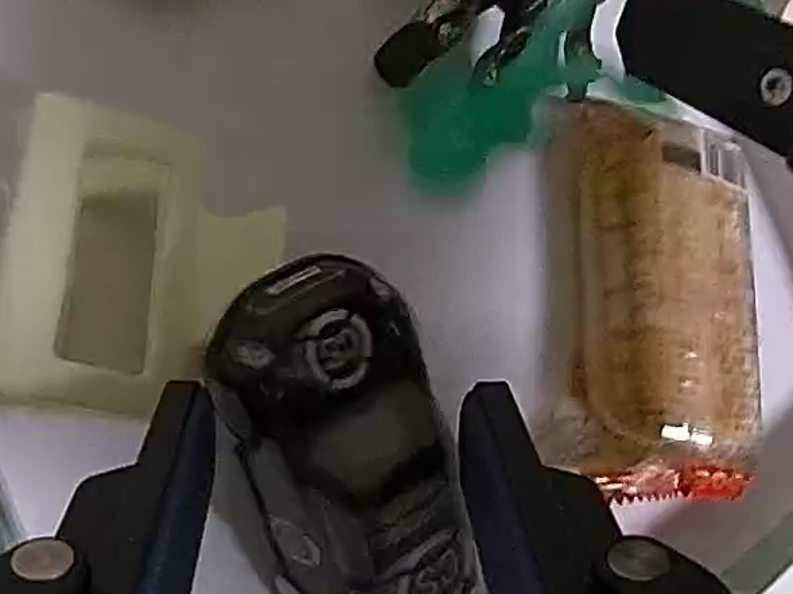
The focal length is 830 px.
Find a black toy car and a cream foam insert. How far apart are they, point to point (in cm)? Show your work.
Black toy car: pixel (348, 455), depth ≈ 11.3 cm
Cream foam insert: pixel (92, 267), depth ≈ 13.0 cm
Offset in the image plane ≈ 4.8 cm
Depth offset = 13.0 - 11.3 = 1.7 cm
Distance = √(offset in the image plane² + depth offset²) = √(4.8² + 1.7²) = 5.1 cm
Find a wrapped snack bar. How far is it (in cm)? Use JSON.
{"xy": [664, 294], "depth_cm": 17.1}
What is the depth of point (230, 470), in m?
0.148
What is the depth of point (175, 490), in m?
0.093
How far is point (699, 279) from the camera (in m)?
0.173
